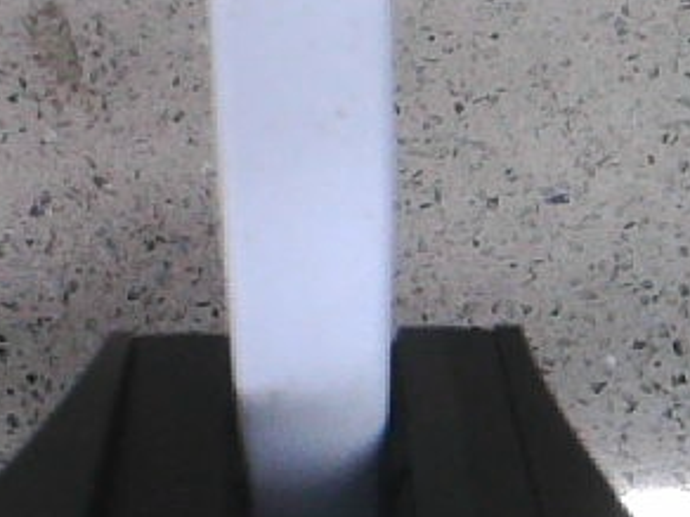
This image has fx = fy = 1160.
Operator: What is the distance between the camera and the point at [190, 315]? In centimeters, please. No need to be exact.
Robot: Depth: 25 cm.
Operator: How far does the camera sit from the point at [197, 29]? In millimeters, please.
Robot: Around 255 mm.
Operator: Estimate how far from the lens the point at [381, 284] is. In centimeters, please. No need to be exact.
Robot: 10 cm from the camera.
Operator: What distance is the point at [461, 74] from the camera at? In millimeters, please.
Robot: That's 256 mm.
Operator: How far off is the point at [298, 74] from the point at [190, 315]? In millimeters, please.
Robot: approx 169 mm
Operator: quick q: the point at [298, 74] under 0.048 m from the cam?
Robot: No
